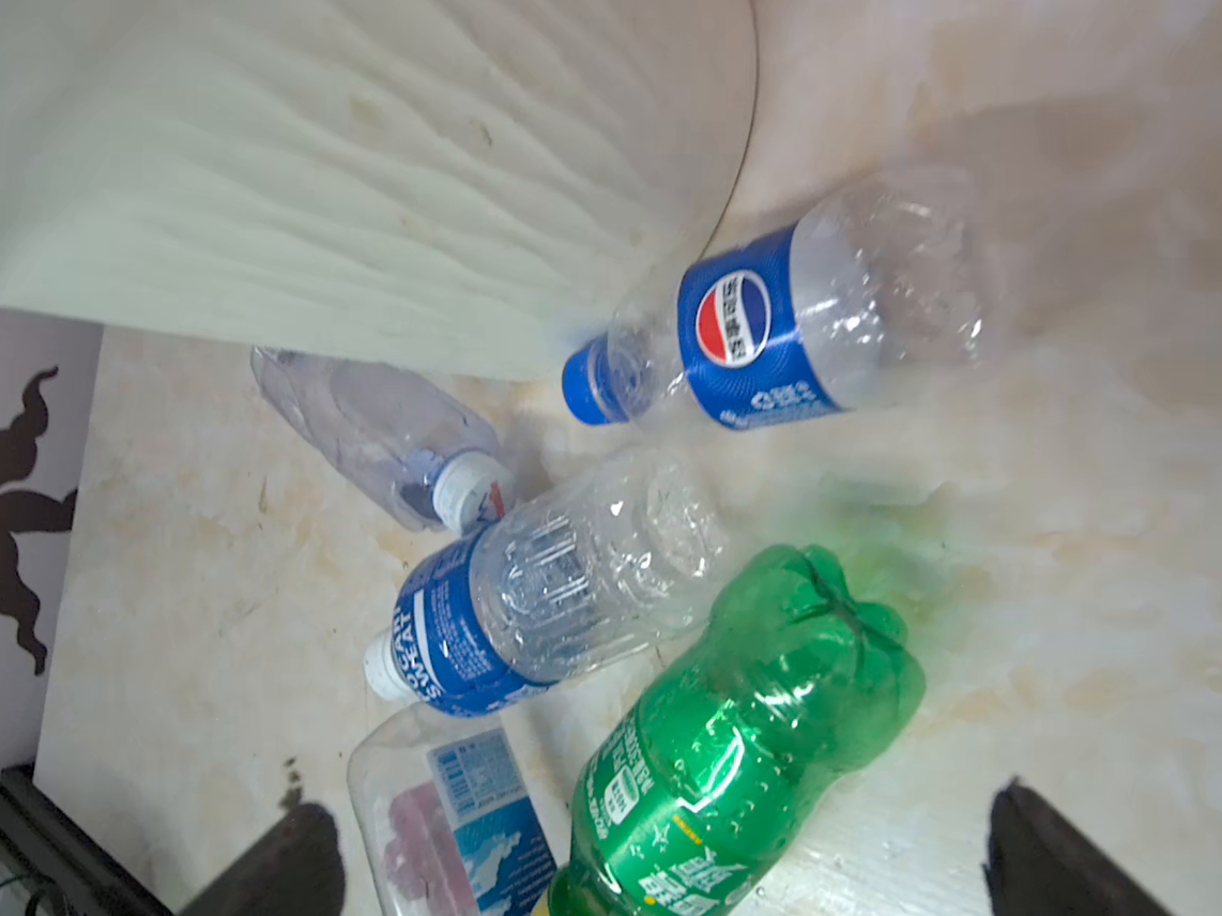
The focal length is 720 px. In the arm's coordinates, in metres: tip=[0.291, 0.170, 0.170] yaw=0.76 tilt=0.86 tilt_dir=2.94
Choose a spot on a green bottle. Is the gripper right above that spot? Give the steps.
Green bottle: pixel (780, 705)
Where the gripper would land: (907, 700)
Gap right in the picture ~ -0.028 m
Gap up in the picture ~ -0.001 m
Picture right, in the arm's axes = (cos(yaw), sin(yaw)) = (cos(0.76), sin(0.76)) = (0.725, 0.689)
Picture up, in the arm's axes = (-sin(yaw), cos(yaw)) = (-0.689, 0.725)
Move = gap right * picture right + gap up * picture up = -0.028 * (0.725, 0.689) + (-0.001) * (-0.689, 0.725) = (-0.020, -0.020) m
Goal = tip + move = (0.291, 0.170) + (-0.020, -0.020) = (0.271, 0.150) m
Distance to move = sqrt((-0.020)**2 + (-0.020)**2) = 0.028 m
Lined up (within 0.02 m)? 0.028 >= 0.02, so no
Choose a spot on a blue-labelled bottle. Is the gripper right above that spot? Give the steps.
Blue-labelled bottle: pixel (802, 326)
Where the gripper would land: (907, 700)
Gap right in the picture ~ -0.016 m
Gap up in the picture ~ 0.095 m
Picture right, in the arm's axes = (cos(yaw), sin(yaw)) = (cos(0.76), sin(0.76)) = (0.725, 0.689)
Picture up, in the arm's axes = (-sin(yaw), cos(yaw)) = (-0.689, 0.725)
Move = gap right * picture right + gap up * picture up = -0.016 * (0.725, 0.689) + 0.095 * (-0.689, 0.725) = (-0.077, 0.058) m
Goal = tip + move = (0.291, 0.170) + (-0.077, 0.058) = (0.214, 0.228) m
Distance to move = sqrt((-0.077)**2 + 0.058**2) = 0.096 m
Lined up (within 0.02 m)? 0.096 >= 0.02, so no
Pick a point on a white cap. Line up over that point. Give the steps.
White cap: pixel (473, 487)
Where the gripper would land: (907, 700)
Gap right in the picture ~ -0.166 m
Gap up in the picture ~ 0.066 m
Picture right, in the arm's axes = (cos(yaw), sin(yaw)) = (cos(0.76), sin(0.76)) = (0.725, 0.689)
Picture up, in the arm's axes = (-sin(yaw), cos(yaw)) = (-0.689, 0.725)
Move = gap right * picture right + gap up * picture up = -0.166 * (0.725, 0.689) + 0.066 * (-0.689, 0.725) = (-0.166, -0.067) m
Goal = tip + move = (0.291, 0.170) + (-0.166, -0.067) = (0.125, 0.103) m
Distance to move = sqrt((-0.166)**2 + (-0.067)**2) = 0.179 m
Lined up before the move (within 0.02 m)? 0.179 >= 0.02, so no
